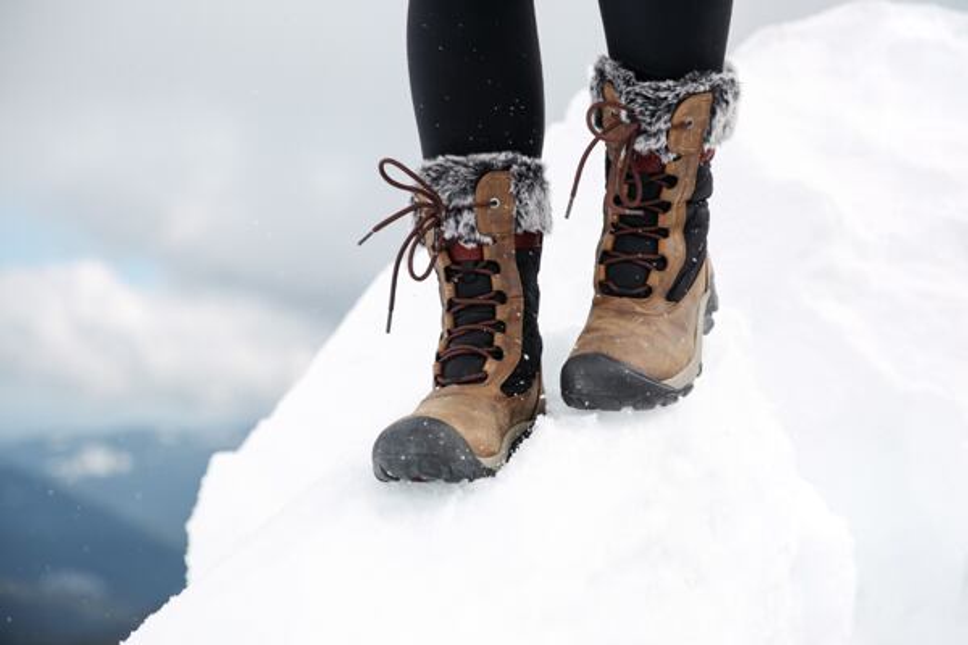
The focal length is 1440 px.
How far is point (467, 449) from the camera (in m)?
1.108
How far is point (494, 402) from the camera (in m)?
1.173
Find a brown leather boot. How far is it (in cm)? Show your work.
Location: (649, 239)
Endpoints: (633, 407), (668, 81)
Apparent size = √((668 − 633)² + (407 − 81)²) = 328 px
Physical size ≈ 27.9 cm
Depth = focal length × physical size ÷ apparent size = 1440 × 27.9 ÷ 328 = 122.5 cm
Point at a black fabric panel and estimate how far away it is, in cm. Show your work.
Location: (528, 326)
Endpoints: (523, 392), (533, 249)
Apparent size = √((533 − 523)² + (392 − 249)²) = 143 px
Physical size ≈ 12.3 cm
Depth = focal length × physical size ÷ apparent size = 1440 × 12.3 ÷ 143 = 123.9 cm
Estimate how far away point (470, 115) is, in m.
1.180
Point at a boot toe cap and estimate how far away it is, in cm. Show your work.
Location: (425, 453)
Endpoints: (373, 445), (492, 470)
Apparent size = √((492 − 373)² + (470 − 445)²) = 122 px
Physical size ≈ 9.3 cm
Depth = focal length × physical size ÷ apparent size = 1440 × 9.3 ÷ 122 = 109.8 cm
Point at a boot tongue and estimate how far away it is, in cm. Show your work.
Location: (638, 242)
Endpoints: (626, 287), (652, 153)
Apparent size = √((652 − 626)² + (287 − 153)²) = 136 px
Physical size ≈ 11.8 cm
Depth = focal length × physical size ÷ apparent size = 1440 × 11.8 ÷ 136 = 124.9 cm
